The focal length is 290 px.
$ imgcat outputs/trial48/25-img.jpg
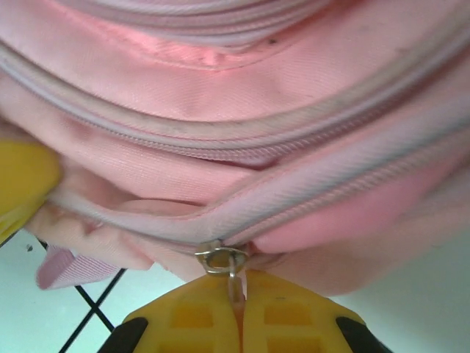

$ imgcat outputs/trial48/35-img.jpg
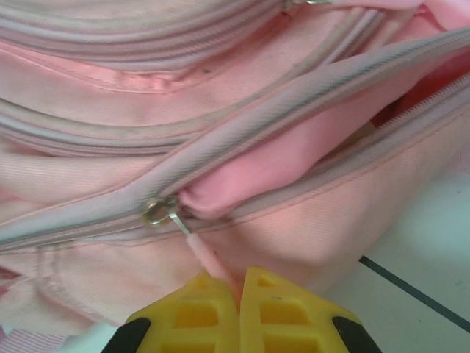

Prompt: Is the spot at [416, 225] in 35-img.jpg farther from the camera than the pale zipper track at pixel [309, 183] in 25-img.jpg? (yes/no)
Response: yes

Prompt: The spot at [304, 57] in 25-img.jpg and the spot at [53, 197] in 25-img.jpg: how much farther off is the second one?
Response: approx. 2.2 cm

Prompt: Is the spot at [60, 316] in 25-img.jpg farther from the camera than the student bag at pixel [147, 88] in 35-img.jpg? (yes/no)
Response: yes

